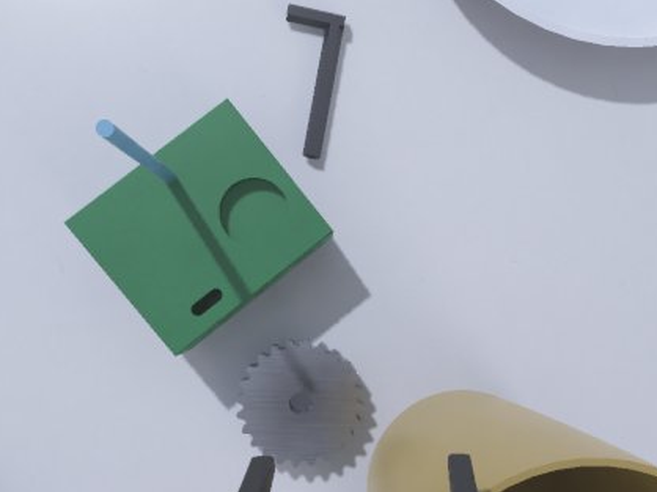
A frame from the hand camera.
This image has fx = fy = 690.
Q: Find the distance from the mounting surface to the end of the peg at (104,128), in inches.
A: about 2.7 in
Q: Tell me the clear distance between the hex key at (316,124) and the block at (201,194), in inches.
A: about 0.4 in
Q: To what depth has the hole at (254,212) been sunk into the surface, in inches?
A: about 0.2 in
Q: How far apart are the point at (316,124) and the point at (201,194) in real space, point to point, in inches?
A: about 2.1 in
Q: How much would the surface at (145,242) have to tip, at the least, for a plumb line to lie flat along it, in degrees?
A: about 90°
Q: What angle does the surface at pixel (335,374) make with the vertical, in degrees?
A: about 90°
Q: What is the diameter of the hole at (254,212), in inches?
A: about 0.9 in
